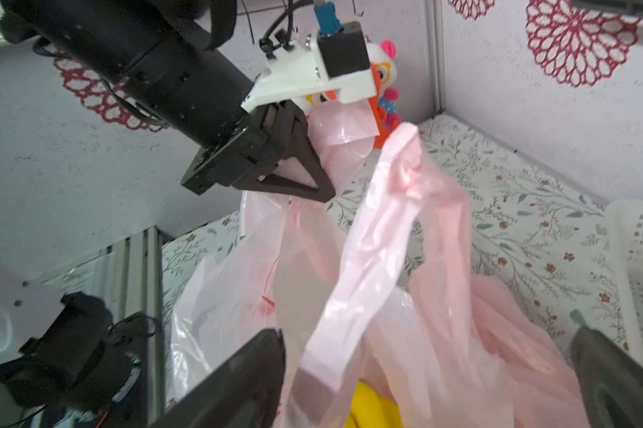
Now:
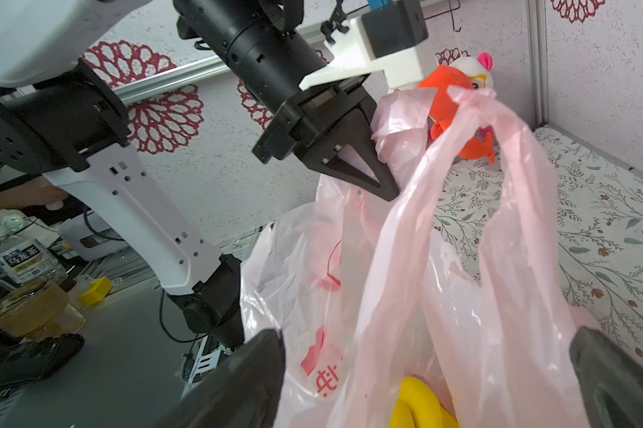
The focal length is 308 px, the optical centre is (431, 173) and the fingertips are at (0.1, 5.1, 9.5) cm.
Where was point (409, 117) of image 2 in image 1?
[361, 129]
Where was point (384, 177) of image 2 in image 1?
[322, 181]
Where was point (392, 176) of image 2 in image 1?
[329, 178]
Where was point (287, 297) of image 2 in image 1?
[228, 329]
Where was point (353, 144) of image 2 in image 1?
[298, 157]
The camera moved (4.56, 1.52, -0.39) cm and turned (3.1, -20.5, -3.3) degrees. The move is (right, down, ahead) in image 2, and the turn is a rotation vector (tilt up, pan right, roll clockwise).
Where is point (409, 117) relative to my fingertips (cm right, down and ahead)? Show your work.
Match in image 1: (361, 129)
Lens distortion: small
Without the rotation = (361, 129) rotated by (-3.1, 20.5, 3.3) degrees = (475, 146)
Shift in x = 475 - 409 = 66 px
Pixels from centre = 475 - 431 = 44 px
Depth = (focal length * move right - pixels from centre * move ahead) / shift = (308 * 4.56 - 44 * (-0.39)) / 66 = (1404.48 - (-17.16)) / 66 = 1421.64 / 66 = 21.5 cm
Right of the camera ≈ -1.5 cm
Down from the camera ≈ -3.7 cm
Offset = (right, down, depth) - fingertips = (-1.5, -3.7, 21.5) - (0.1, 5.1, 9.5) = (-1.6, -8.8, 12.0) cm
Would closing now pinch that exact spot? no
